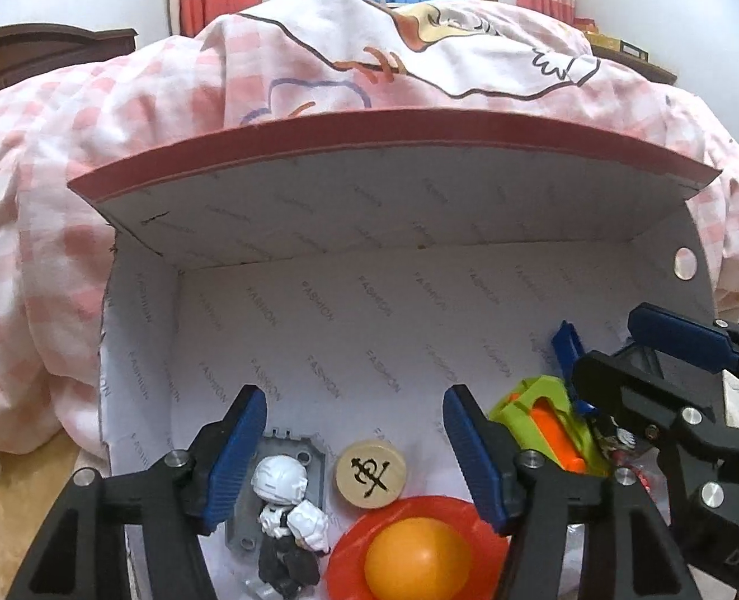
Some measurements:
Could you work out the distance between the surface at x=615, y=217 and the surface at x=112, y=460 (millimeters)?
258 mm

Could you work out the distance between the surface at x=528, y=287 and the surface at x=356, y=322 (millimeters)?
90 mm

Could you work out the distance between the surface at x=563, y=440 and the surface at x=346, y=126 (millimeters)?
150 mm

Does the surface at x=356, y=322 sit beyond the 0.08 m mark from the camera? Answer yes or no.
Yes

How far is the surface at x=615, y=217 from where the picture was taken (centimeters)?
14.6 cm

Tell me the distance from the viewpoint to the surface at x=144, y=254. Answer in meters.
0.130 m

